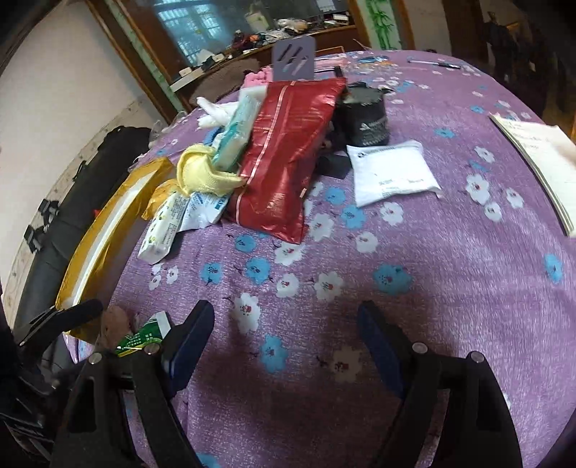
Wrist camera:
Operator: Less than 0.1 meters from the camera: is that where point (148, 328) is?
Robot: No
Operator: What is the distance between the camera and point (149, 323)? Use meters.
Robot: 0.149 meters
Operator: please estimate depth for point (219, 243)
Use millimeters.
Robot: 189 millimeters
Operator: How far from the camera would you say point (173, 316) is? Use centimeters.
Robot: 16.3 centimeters
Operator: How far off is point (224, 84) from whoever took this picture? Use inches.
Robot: 20.6 inches
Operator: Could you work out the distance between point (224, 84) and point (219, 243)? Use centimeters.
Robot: 59.6 centimeters
